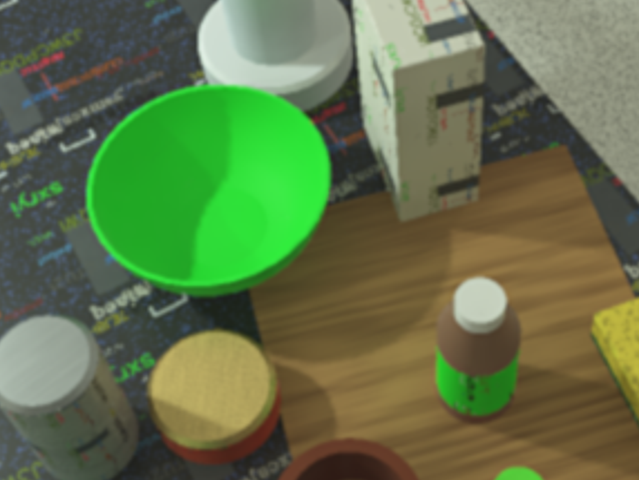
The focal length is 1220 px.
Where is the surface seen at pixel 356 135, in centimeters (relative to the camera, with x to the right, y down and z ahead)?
(2.9, -8.1, 93.8)

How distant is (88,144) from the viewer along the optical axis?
0.956 m

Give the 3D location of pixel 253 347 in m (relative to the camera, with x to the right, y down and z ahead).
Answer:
(-0.043, 0.071, 0.808)

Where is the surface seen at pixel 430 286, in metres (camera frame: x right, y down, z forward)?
(0.078, 0.033, 0.860)

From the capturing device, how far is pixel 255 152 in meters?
0.912

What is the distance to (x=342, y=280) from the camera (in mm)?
870

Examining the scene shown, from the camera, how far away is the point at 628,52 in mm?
1858

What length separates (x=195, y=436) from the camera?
0.778 meters

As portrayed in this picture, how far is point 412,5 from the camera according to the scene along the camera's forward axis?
30.31 inches

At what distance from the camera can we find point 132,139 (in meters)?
0.891

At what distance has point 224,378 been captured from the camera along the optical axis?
2.618 ft

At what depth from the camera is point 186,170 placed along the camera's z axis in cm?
91.7
